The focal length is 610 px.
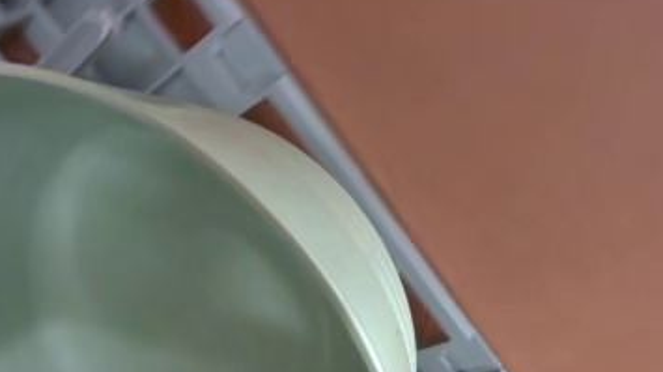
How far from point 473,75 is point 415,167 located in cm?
7.6

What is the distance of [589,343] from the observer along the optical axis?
1.446ft

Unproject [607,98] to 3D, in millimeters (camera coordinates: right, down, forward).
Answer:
(160, -51, 336)

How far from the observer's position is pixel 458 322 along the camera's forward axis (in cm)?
31.3

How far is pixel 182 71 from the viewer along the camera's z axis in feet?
0.95

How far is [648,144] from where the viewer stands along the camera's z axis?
0.34m

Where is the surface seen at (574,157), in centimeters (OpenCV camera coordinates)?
(15.2, -1.8, 36.3)

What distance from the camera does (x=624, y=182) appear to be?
0.36 meters

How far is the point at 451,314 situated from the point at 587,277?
0.15 m

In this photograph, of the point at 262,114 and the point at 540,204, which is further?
the point at 540,204

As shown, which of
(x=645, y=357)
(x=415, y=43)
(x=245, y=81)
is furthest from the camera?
(x=645, y=357)

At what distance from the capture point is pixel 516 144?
37.3cm

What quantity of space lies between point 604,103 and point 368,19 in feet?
0.48

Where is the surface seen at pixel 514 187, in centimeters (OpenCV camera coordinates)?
(12.1, 0.1, 38.9)

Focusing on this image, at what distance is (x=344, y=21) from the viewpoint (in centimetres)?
37.0

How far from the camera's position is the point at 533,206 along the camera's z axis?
1.288 ft

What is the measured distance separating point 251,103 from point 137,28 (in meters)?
0.06

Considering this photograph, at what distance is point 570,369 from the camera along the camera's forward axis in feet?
1.52

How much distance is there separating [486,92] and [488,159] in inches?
1.83

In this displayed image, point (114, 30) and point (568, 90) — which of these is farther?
point (568, 90)

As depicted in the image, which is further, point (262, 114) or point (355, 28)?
point (355, 28)

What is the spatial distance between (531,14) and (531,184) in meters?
0.11

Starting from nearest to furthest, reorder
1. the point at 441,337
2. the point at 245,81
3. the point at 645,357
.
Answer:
the point at 245,81 → the point at 441,337 → the point at 645,357
